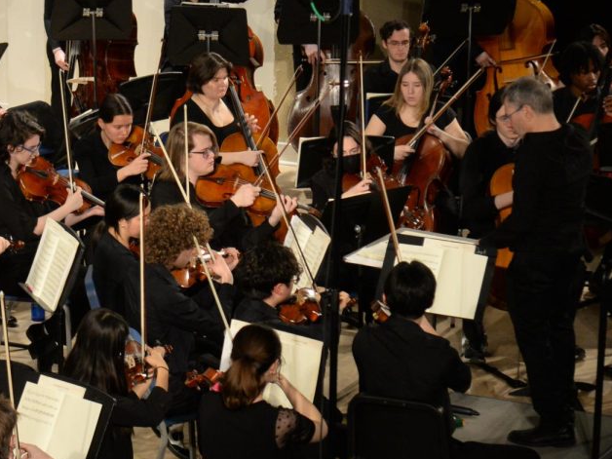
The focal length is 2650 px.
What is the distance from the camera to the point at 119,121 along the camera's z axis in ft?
41.5

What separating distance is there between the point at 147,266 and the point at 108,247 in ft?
1.16

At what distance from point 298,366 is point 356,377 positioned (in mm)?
3691

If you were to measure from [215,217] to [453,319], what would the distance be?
2.00 meters

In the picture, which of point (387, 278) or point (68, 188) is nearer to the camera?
point (387, 278)

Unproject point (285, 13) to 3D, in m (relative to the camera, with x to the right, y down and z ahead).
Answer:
(-0.12, -1.21, 14.81)

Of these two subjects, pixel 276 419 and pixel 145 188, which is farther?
pixel 145 188

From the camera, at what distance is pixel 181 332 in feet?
31.1

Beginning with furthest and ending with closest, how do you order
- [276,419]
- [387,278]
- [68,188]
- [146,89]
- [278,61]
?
[278,61] → [146,89] → [68,188] → [387,278] → [276,419]

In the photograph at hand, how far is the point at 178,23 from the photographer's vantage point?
49.3 feet

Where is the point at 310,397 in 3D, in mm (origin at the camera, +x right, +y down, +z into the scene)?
(13, 513, 8116)

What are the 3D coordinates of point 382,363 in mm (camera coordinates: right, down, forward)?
(238, 419, 8271)

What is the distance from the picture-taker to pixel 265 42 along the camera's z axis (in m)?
19.4

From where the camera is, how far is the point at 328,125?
1521cm

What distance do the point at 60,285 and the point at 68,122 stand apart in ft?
14.1

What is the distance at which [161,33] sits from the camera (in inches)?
812

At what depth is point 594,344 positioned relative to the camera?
12.5 m

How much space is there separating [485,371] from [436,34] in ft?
12.4

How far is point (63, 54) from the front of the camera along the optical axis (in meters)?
16.6

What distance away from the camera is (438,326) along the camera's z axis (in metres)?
13.0

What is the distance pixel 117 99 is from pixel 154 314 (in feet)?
11.4

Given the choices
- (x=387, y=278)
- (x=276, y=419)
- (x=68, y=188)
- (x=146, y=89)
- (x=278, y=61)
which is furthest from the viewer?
(x=278, y=61)

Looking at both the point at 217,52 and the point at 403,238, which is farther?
the point at 217,52
